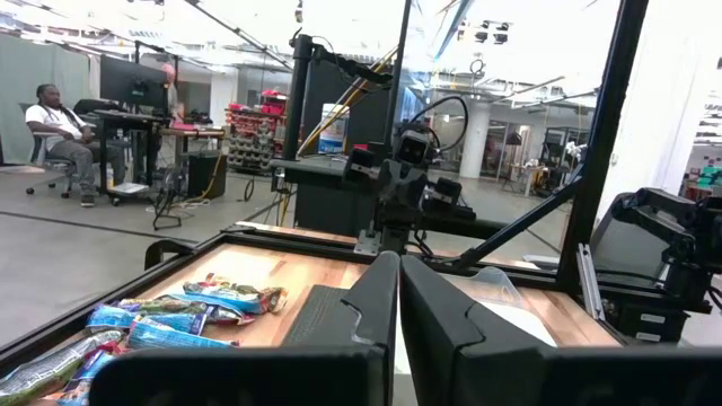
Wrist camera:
How far is the point at [556, 61] from me, looking through this camera (feet)? Just the number.
Answer: 12.6
Can you tell if the point at [79, 69] is more than 8 feet away from the camera? Write 1 for yes and 0 for no.
Answer: 1
Given 5 feet, is the point at [568, 106] nearer the camera than that? Write 1 for yes and 0 for no.
Answer: 0
Looking at this photo, what's the depth of the point at [5, 142] (feet)? Just the number.
Answer: 11.0
Give me the range from the camera to the point at [55, 192]. (in feet) Just the number.
Answer: 9.4
Estimate depth: the point at [261, 114]. (in feet) Just the number.
Answer: 13.3
